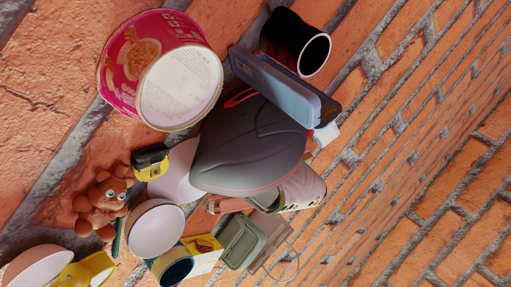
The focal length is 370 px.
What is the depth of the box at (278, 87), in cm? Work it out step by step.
Edge pixels: (228, 49), (335, 119)
Real size: about 20.4 cm
Size in the image = sqrt((335 - 228)^2 + (119 - 49)^2) = 128 px
Distance = focal length * real size / size in the image = 370 * 20.4 / 128 = 59.0 cm
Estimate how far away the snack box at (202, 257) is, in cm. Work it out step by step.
Edge pixels: (210, 233), (184, 278)
Real size: about 12.8 cm
Size in the image = sqrt((210 - 184)^2 + (278 - 233)^2) = 52 px
Distance = focal length * real size / size in the image = 370 * 12.8 / 52 = 91.1 cm
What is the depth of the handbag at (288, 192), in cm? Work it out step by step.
Edge pixels: (260, 211), (317, 174)
Real size: about 15.6 cm
Size in the image = sqrt((317 - 260)^2 + (211 - 174)^2) = 68 px
Distance = focal length * real size / size in the image = 370 * 15.6 / 68 = 84.9 cm
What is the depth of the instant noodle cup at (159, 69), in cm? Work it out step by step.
Edge pixels: (96, 70), (223, 70)
Real size: about 18.3 cm
Size in the image = 223 - 96 = 127 px
Distance = focal length * real size / size in the image = 370 * 18.3 / 127 = 53.3 cm
